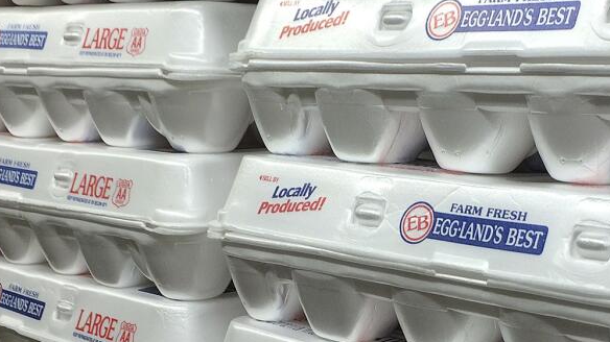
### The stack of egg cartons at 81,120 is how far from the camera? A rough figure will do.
roughly 105 centimetres

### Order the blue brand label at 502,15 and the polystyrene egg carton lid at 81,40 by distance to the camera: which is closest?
the blue brand label

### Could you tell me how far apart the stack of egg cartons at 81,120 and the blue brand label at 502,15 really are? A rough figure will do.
roughly 39 centimetres

